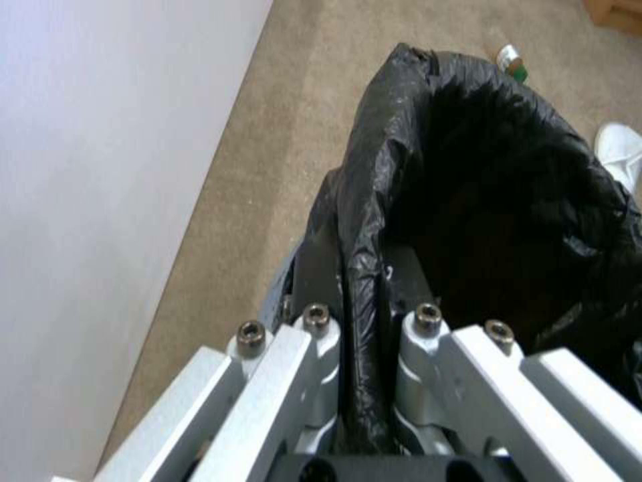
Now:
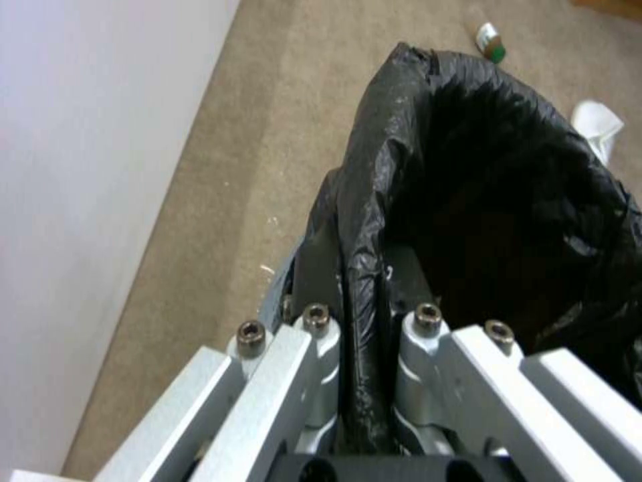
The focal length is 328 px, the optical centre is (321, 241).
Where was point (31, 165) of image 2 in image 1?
[78, 188]
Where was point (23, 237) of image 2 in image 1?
[70, 255]
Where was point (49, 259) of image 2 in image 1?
[90, 276]
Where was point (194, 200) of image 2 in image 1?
[220, 218]
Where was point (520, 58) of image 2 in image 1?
[542, 80]
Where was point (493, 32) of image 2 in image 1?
[514, 54]
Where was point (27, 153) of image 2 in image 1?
[76, 178]
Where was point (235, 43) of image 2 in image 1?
[259, 65]
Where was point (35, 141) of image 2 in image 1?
[83, 166]
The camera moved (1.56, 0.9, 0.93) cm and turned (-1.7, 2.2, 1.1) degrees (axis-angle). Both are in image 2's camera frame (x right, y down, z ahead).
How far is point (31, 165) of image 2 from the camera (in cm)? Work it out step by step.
Same point in image 1: (78, 188)
Lens distortion: small, but non-square pixels can throw off triangulation
Depth by eye ≈ 29.1 cm
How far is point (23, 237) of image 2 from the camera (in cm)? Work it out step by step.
Same point in image 1: (70, 255)
Lens distortion: small
Without the rotation = (70, 255) rotated by (1.7, -2.2, -1.1) degrees = (50, 251)
Shift in x = 50 - 23 = 27 px
Pixels from centre = 50 - 321 = -271 px
Depth = (focal length * move right - pixels from centre * move ahead) / shift = (328 * 1.56 - (-271) * 0.93) / 27 = (511.68 - (-252.03)) / 27 = 763.71 / 27 = 28.3 cm
